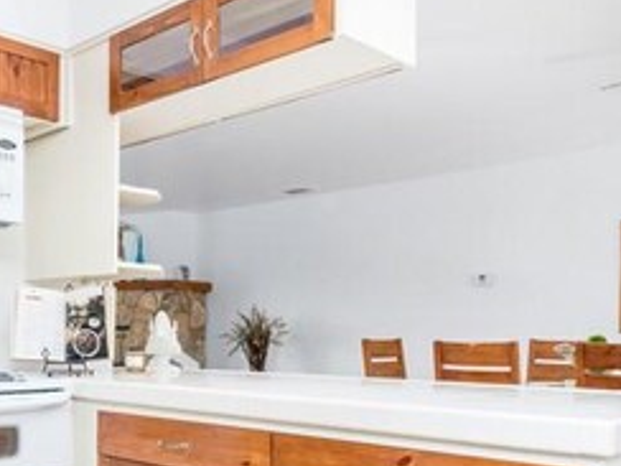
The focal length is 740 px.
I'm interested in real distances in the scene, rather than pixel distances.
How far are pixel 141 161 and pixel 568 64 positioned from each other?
2.91m

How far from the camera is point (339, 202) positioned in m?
7.45

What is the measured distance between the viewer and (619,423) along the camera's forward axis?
1457 millimetres

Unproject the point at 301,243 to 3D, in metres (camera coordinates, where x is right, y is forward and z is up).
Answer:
(-0.13, 7.65, -0.12)

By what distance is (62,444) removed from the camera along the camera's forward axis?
2.26 m

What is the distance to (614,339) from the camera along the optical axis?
586 centimetres

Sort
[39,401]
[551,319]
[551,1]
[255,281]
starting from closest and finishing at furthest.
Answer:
[39,401], [551,1], [551,319], [255,281]

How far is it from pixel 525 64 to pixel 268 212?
400cm

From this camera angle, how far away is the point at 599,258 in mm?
6105

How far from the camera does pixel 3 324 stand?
275cm

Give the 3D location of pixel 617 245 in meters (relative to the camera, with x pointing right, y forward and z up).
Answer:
(2.06, 6.03, -0.15)

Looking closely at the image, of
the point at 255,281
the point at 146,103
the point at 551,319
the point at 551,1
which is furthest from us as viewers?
the point at 255,281

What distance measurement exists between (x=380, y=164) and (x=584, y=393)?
14.0 feet

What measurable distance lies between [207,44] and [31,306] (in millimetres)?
1160

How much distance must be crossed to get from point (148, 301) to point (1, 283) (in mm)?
4847

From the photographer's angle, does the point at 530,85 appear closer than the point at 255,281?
Yes

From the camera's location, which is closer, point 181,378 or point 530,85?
point 181,378

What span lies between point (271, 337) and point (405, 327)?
136cm

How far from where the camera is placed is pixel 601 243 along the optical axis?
20.0 feet

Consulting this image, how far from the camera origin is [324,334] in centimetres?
736

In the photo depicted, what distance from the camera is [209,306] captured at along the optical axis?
26.9 feet

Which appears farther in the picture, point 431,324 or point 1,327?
point 431,324

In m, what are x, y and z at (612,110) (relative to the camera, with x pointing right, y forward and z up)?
(1.70, 5.20, 0.67)
